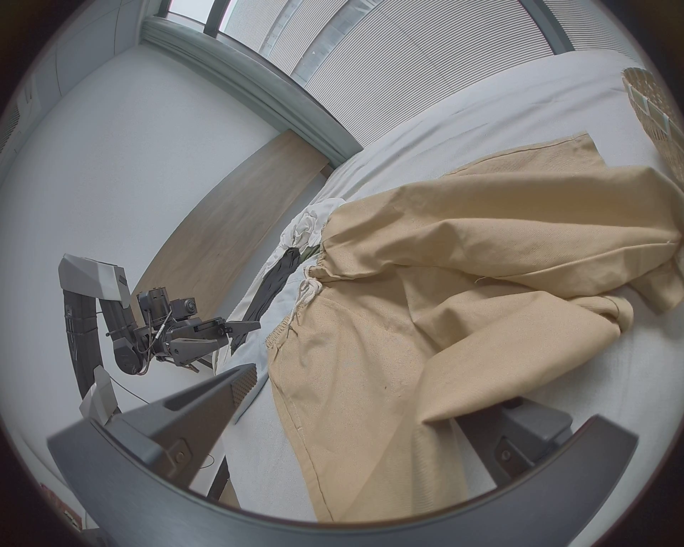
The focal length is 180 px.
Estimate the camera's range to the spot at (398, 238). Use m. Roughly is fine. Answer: 0.15 metres
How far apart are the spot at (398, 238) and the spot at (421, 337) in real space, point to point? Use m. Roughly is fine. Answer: 0.09 metres
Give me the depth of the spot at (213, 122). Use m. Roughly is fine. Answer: 0.83 metres
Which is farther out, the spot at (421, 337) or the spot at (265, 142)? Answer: the spot at (265, 142)
